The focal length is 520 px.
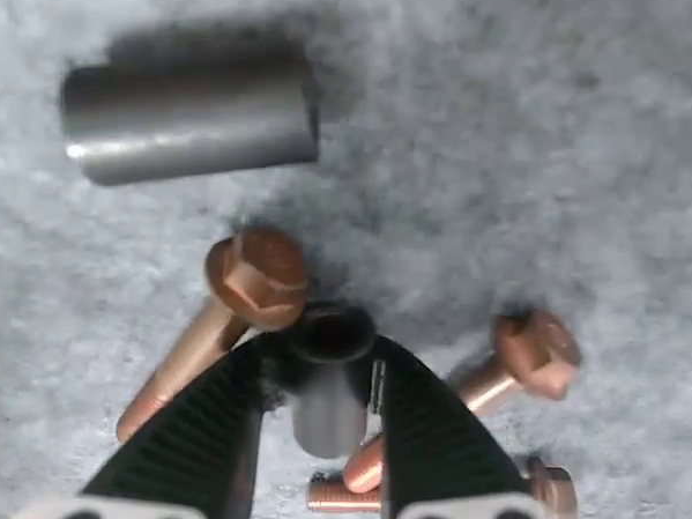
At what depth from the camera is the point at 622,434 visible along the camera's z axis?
0.478 ft

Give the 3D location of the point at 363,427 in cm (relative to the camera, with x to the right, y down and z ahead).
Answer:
(0.4, 4.1, 13.0)

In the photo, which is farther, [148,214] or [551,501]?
[551,501]

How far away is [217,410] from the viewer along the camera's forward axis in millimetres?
99

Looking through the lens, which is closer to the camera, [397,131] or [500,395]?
[397,131]

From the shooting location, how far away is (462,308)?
0.406 ft

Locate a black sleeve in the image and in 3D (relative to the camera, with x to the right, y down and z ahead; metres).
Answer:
(329, 370), at (-0.003, 0.023, 0.107)

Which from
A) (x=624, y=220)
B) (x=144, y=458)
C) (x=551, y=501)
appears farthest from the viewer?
(x=551, y=501)

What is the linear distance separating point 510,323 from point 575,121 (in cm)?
4.9

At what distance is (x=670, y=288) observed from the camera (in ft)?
0.386

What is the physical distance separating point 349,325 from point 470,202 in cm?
3.7

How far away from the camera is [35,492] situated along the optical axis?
0.567 feet

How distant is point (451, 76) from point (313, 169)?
31mm

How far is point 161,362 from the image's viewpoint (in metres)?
0.134

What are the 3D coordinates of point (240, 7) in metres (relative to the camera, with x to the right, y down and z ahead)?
(-0.018, -0.042, 0.088)

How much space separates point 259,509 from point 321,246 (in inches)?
4.24

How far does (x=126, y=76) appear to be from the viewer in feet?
0.292

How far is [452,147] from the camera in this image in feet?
0.332
